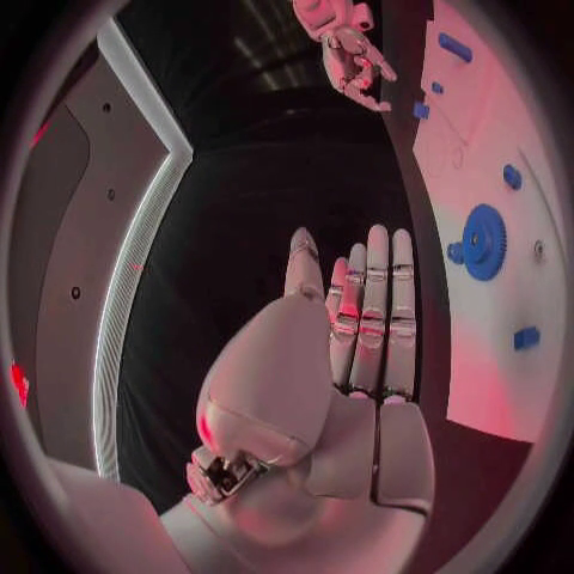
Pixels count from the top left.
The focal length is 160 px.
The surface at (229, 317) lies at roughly 69.2 cm from the camera.
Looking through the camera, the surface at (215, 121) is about 103.5 cm away.
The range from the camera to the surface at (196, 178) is 109.5 cm.
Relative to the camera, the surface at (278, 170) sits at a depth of 89.1 cm.
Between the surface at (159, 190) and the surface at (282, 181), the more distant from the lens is the surface at (159, 190).
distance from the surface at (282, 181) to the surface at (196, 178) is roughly 79.2 cm
